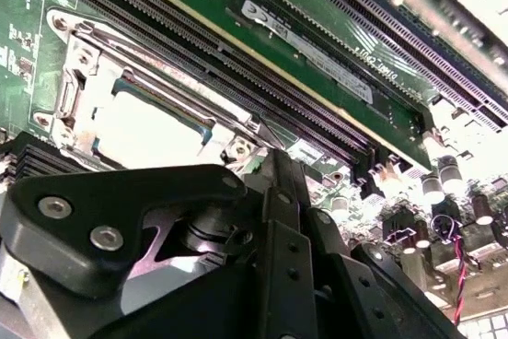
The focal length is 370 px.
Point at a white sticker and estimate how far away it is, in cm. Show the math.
Position in the image: (348, 80)
Edge pixels: (244, 5), (372, 97)
Apparent span = sqrt((372 - 244)**2 + (97 - 5)**2) = 158 px
Real span ~ 4.8 cm
Distance = focal length * real span / apparent span = 370 * 4.8 / 158 = 11.2 cm
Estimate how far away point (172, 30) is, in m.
0.128
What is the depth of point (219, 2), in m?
0.096
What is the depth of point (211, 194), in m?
0.107
